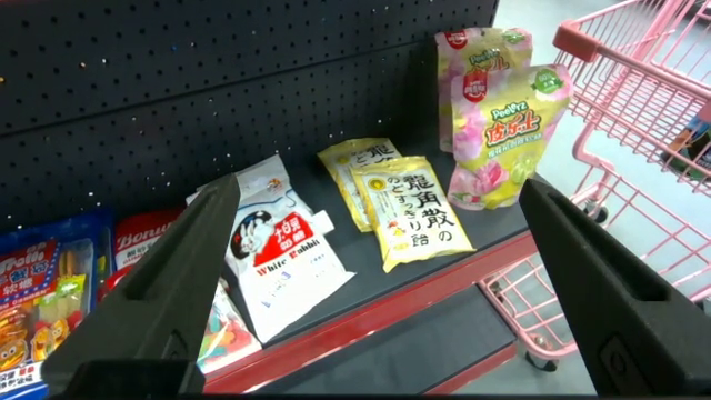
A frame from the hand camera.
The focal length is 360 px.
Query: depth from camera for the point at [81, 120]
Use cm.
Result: 44.2
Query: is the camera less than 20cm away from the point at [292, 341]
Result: no
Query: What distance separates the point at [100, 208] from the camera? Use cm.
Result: 52.4
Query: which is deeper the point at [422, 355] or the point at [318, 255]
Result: point at [422, 355]
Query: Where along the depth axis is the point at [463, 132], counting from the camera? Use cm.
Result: 48.1
